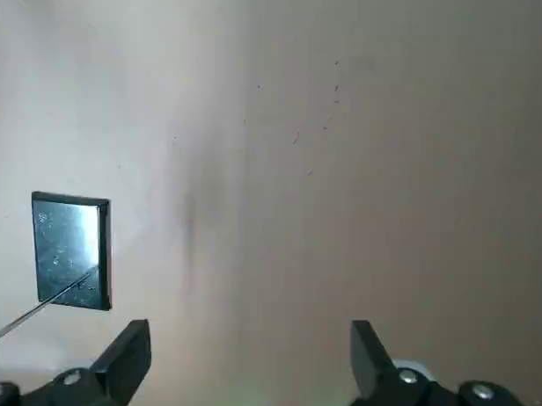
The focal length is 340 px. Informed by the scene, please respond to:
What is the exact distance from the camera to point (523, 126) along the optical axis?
20.09 inches

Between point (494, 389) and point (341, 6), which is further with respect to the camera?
point (341, 6)

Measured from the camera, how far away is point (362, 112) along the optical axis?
1.716ft

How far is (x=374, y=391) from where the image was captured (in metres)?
0.094

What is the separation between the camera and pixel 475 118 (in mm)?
513

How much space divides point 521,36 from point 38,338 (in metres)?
0.965

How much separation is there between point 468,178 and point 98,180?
606 mm

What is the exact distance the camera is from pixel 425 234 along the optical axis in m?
0.556

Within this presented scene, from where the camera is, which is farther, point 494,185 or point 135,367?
point 494,185

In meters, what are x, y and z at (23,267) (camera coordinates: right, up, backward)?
(-0.454, -0.119, -0.620)

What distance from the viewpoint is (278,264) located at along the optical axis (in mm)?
584

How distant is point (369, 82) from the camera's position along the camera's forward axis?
513 mm

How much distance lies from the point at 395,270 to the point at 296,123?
0.969 ft

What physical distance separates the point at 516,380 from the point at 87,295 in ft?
2.567

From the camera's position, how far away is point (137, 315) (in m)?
0.625

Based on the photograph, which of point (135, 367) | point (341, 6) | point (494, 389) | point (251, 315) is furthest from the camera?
point (251, 315)

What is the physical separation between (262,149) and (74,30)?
0.345m

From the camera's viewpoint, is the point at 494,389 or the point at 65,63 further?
the point at 65,63

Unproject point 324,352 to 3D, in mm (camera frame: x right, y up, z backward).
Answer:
(97, -273, -615)

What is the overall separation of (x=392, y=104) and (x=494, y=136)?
0.163 meters

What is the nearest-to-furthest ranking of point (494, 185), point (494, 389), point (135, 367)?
point (494, 389) → point (135, 367) → point (494, 185)

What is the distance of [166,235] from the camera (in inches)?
23.14

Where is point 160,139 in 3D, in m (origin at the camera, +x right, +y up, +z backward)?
(-0.179, 0.104, -0.553)
